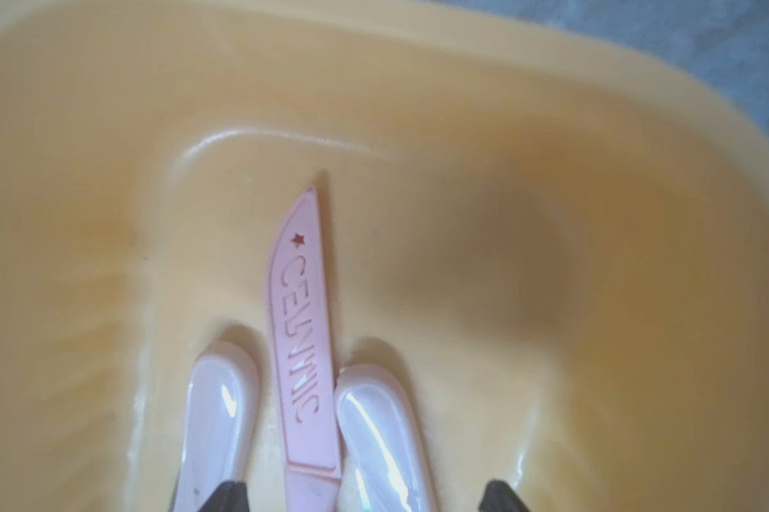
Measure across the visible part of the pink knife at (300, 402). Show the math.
Actual span ≈ 1.8 cm
Edges: (279, 405), (333, 400)
Span in pixels = √((333 − 279)² + (405 − 400)²) = 54 px
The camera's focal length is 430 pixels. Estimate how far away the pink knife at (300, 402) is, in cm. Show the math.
Depth = focal length × actual span / span in pixels = 430 × 1.8 / 54 = 14.3 cm
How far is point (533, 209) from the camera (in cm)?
12.3
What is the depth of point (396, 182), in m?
0.13
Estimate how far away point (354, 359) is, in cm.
14.1
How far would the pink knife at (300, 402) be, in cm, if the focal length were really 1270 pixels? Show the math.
Depth = focal length × actual span / span in pixels = 1270 × 1.8 / 54 = 42.3 cm
